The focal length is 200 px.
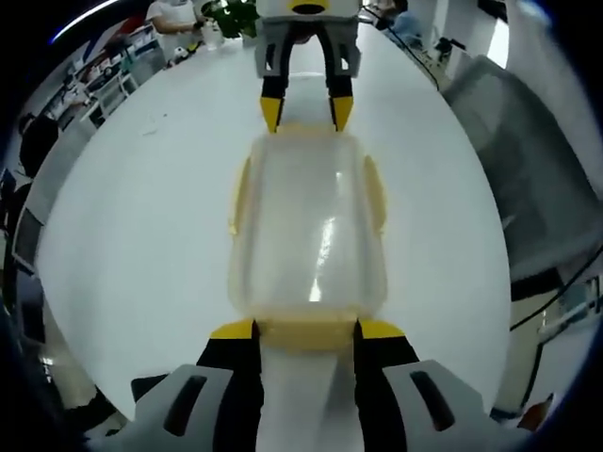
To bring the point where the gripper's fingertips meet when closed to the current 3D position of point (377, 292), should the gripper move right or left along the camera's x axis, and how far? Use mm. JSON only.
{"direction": "right", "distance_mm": 58}

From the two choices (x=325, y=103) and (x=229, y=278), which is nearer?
(x=229, y=278)

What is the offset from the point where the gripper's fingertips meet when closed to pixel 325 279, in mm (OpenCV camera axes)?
(17, -12, 19)

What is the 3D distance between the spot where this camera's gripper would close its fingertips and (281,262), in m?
0.038

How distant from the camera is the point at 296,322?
0.348 ft

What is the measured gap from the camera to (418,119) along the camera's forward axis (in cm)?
25.0

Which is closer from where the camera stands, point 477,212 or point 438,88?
point 477,212

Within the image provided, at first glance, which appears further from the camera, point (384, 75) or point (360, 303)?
point (384, 75)

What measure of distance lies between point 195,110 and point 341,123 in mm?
278

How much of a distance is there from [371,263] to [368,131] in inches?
6.86

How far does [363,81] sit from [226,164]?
1.003 feet

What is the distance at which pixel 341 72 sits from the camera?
14.2 cm

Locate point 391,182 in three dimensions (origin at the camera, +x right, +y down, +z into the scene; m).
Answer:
(0.090, -0.047, 0.194)

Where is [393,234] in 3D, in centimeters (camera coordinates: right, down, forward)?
(7.9, 0.8, 17.0)

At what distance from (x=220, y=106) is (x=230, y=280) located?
286mm

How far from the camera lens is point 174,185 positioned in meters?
0.202

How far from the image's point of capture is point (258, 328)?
0.102 m

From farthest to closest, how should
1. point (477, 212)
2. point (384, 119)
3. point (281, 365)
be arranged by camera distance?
point (384, 119) > point (477, 212) > point (281, 365)

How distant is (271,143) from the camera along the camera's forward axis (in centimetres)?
20.2

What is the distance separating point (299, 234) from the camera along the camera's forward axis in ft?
0.520

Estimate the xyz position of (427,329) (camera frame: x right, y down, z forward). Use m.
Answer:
(0.104, 0.089, 0.133)

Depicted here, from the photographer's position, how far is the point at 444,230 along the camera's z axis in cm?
17.0

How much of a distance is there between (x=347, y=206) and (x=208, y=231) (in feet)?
0.428

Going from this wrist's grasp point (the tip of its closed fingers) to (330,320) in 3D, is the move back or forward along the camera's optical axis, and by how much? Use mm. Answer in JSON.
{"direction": "back", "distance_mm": 18}

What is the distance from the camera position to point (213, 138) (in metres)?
0.233

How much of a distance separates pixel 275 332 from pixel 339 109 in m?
0.194

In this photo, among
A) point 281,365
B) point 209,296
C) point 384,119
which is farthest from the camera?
point 384,119
